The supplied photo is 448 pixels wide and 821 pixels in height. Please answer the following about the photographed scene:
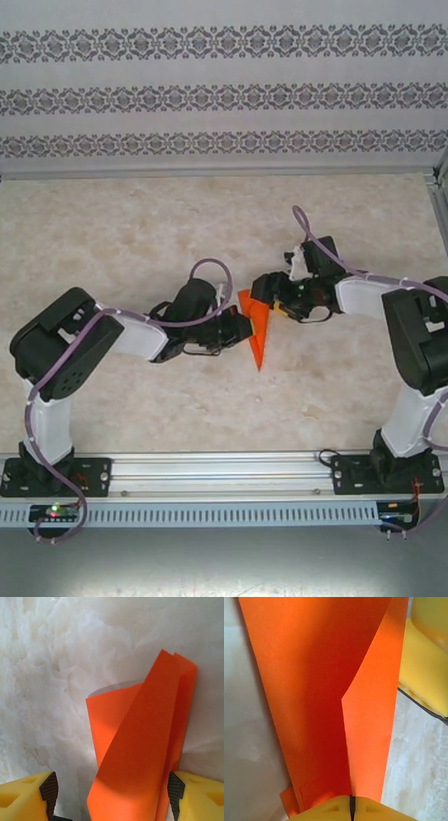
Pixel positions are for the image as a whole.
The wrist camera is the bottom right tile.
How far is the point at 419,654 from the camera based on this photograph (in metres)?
0.119

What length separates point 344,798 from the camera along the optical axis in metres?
0.085

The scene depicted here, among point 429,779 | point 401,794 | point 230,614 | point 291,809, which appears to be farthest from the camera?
point 429,779

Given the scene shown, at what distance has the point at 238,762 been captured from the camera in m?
0.076

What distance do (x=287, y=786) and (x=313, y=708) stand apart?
0.033 m

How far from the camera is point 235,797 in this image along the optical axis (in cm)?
7.6

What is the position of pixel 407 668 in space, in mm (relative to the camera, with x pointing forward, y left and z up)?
(119, -36, 20)

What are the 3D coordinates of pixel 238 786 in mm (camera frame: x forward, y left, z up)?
(77, 31, -25)

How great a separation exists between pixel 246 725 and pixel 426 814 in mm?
248

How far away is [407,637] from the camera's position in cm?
11.7

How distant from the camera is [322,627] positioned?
3.19 inches

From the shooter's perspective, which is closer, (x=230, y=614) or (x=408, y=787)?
(x=230, y=614)

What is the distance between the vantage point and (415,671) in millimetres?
120

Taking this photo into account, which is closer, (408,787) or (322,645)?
(322,645)

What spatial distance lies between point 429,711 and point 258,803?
0.338 ft

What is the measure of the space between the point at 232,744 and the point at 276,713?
17 mm

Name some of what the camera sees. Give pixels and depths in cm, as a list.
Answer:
- orange paper (318, 685): 8.5 cm

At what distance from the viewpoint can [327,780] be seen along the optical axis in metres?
0.095
